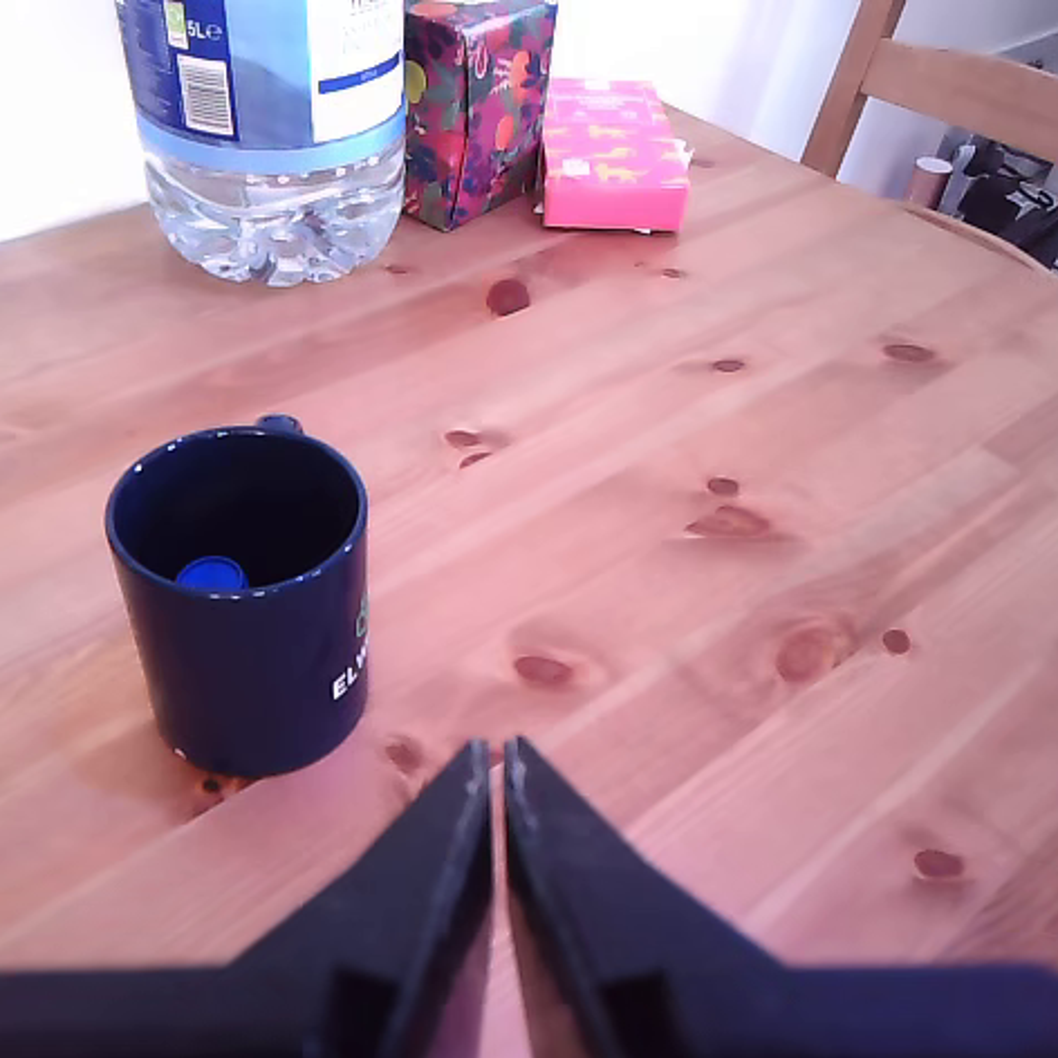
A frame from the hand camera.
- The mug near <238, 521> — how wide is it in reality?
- 7 cm
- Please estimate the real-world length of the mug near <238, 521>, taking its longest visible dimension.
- 12 cm
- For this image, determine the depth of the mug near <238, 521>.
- 37 cm
